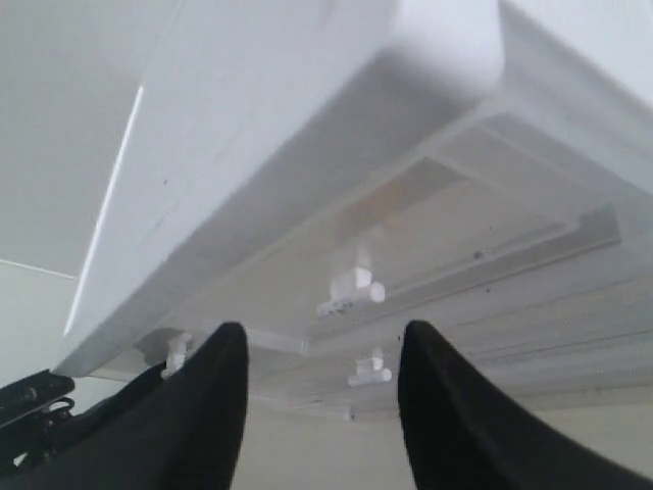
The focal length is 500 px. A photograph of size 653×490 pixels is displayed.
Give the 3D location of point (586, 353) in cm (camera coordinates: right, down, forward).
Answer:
(10.9, 5.4, 21.3)

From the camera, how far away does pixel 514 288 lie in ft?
0.529

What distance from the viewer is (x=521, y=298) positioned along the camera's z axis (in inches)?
6.61

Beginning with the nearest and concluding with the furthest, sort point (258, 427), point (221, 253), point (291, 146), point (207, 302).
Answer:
1. point (291, 146)
2. point (221, 253)
3. point (207, 302)
4. point (258, 427)

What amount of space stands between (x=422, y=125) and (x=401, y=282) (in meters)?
0.087

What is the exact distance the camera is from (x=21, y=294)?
0.880 m

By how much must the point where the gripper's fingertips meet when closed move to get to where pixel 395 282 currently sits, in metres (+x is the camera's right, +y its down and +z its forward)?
(0.023, -0.013, 0.042)

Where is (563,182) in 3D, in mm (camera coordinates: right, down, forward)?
(53, -9, 112)

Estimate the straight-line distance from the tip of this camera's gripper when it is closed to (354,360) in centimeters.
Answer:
13.6

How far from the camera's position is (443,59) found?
7.3 centimetres

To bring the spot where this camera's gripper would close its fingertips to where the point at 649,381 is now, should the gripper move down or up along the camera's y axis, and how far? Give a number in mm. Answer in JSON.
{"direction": "down", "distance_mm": 42}

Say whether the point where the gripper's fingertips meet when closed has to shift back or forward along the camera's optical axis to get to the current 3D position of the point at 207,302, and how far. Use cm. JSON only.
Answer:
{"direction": "forward", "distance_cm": 6.6}

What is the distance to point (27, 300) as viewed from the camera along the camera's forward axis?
2.892 feet

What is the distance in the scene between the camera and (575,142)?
10.1cm

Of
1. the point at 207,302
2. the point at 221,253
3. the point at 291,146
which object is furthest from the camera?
the point at 207,302

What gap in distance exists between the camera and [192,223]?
0.127 meters

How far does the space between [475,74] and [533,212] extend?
0.192ft

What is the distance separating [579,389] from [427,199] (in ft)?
0.664

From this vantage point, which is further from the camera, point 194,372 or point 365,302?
point 365,302

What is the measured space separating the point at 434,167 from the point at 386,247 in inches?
1.51

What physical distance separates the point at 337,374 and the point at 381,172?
0.675ft

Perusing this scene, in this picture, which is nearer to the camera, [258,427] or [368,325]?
[368,325]

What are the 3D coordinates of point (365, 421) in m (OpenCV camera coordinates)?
(0.034, 0.163, 0.418)

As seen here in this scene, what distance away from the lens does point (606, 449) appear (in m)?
0.248

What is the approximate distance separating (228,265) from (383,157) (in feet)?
0.216

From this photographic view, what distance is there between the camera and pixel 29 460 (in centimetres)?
33.8

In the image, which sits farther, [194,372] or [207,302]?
[207,302]
